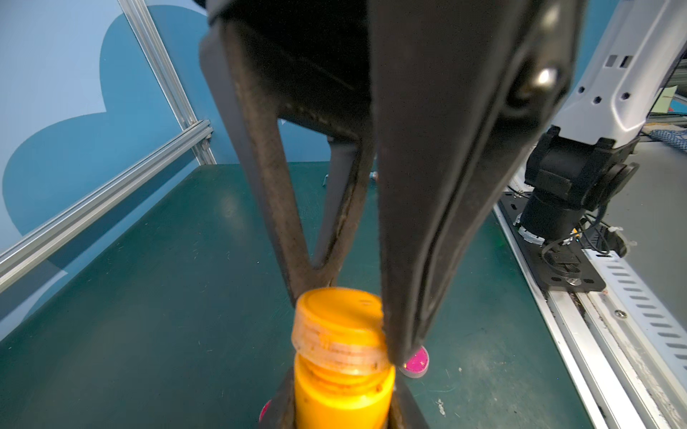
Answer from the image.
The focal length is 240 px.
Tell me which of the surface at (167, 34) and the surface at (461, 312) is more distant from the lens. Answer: the surface at (167, 34)
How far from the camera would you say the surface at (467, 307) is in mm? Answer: Close to 298 mm.
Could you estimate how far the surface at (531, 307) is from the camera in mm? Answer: I'd estimate 292 mm.
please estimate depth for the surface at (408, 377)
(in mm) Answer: Depth: 250 mm.
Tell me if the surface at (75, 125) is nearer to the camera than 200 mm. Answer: No.
